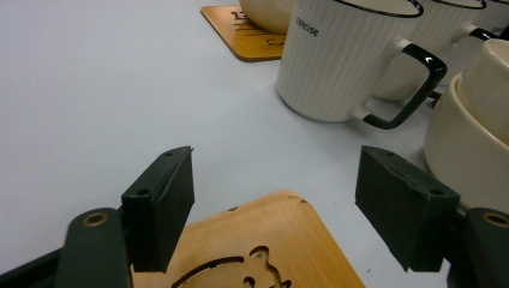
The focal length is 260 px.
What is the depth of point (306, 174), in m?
0.188
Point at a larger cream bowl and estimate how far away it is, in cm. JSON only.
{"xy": [474, 133], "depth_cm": 15.0}
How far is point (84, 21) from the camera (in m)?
0.284
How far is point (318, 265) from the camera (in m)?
0.133
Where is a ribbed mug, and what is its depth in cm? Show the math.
Location: (349, 61)
Edges: (281, 64), (442, 64)
Span in pixels = 442 − 281 = 161 px
Actual span ≈ 11.3 cm
Distance from the camera = focal length × actual span ÷ span in pixels = 260 × 11.3 ÷ 161 = 18.2 cm
